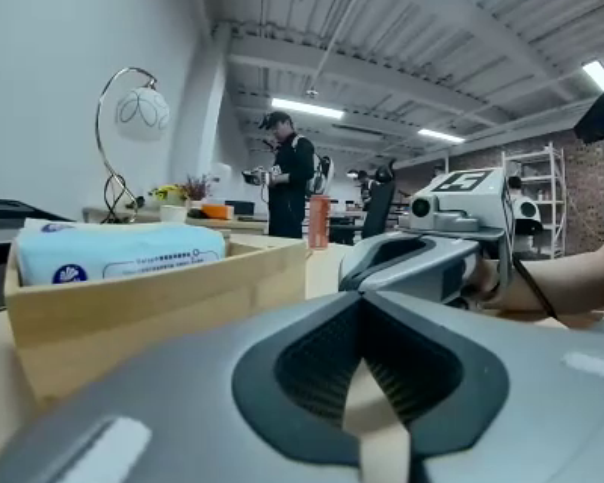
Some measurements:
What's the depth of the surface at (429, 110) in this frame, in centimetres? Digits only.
327.7
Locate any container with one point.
(162, 298)
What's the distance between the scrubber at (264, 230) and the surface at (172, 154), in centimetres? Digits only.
No scrubber visible
